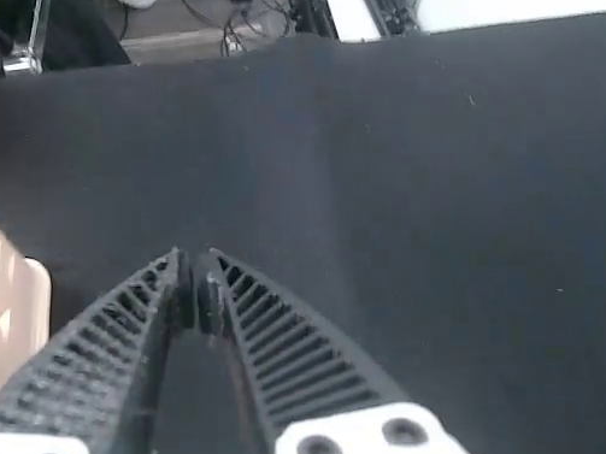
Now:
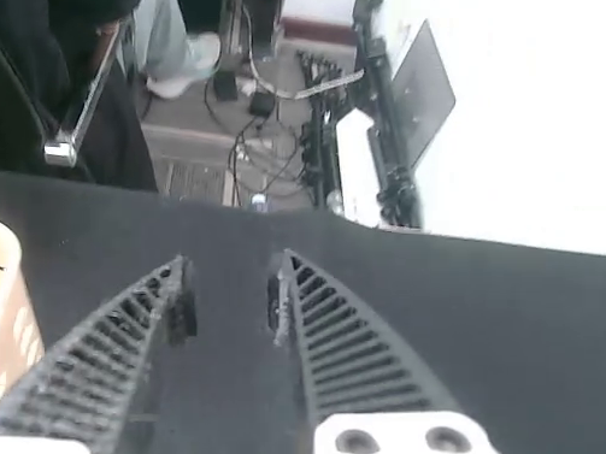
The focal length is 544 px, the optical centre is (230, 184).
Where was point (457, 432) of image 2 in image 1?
on the gripper
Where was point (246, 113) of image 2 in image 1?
[228, 2]
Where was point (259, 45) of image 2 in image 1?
out of view
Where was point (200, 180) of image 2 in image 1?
hidden
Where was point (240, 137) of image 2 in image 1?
[227, 28]
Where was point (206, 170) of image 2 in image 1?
hidden
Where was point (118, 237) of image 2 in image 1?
[90, 128]
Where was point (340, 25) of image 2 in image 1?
out of view
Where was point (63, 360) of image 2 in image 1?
on the gripper
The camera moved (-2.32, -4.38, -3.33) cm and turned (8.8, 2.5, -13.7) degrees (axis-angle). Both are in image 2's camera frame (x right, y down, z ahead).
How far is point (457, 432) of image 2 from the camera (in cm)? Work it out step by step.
Match in image 1: it moves with the camera, so can't triangulate
Depth ≈ 7.6 cm
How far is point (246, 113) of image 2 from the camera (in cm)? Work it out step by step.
Match in image 1: (228, 2)
Lens distortion: small
Without the rotation = (228, 2) rotated by (-8.8, -2.5, 13.7) degrees = (237, 92)
Shift in y = 92 − 113 = -21 px
Pixels from centre = 92 − 184 = -92 px
Depth = (focal length × move down − pixels from centre × move ahead) ÷ shift = (544 × (-4.38) − (-92) × (-3.33)) ÷ (-21) = (-2382.72 − 306.36) ÷ (-21) = -2689.08 ÷ (-21) = 128.1 cm
